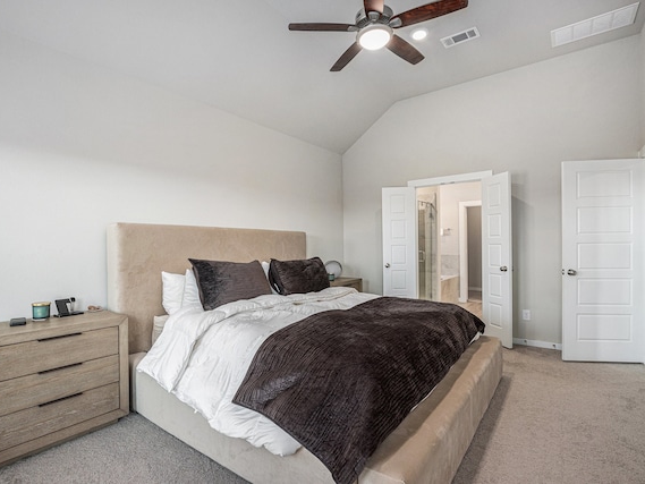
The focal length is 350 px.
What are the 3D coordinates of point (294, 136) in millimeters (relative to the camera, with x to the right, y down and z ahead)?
(-390, -1427, 4739)

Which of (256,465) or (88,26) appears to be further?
(88,26)

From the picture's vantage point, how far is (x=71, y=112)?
2589 mm

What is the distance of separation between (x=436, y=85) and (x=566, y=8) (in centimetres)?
159

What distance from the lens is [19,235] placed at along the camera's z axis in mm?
2321

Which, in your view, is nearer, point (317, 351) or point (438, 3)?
point (317, 351)

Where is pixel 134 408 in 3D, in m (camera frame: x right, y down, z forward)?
(-1.37, 1.21, 2.50)

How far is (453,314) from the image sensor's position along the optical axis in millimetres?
2708

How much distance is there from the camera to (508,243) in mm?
4042

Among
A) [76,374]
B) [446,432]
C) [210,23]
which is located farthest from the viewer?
[210,23]

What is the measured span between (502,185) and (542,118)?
3.02ft

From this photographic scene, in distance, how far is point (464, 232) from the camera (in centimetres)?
750

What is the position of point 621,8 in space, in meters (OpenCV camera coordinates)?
(2.66, -2.08, 3.24)

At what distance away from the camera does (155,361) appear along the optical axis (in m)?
2.30

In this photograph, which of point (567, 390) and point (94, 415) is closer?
point (94, 415)

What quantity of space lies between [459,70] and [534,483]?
4164 millimetres

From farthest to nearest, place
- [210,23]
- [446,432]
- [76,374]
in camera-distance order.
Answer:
[210,23]
[76,374]
[446,432]

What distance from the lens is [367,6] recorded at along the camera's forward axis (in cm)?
241

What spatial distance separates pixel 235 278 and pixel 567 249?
338 centimetres

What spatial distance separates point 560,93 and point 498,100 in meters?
0.63

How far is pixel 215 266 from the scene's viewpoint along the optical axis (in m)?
2.97

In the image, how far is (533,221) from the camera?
13.9ft

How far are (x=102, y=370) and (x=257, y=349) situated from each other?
122 cm
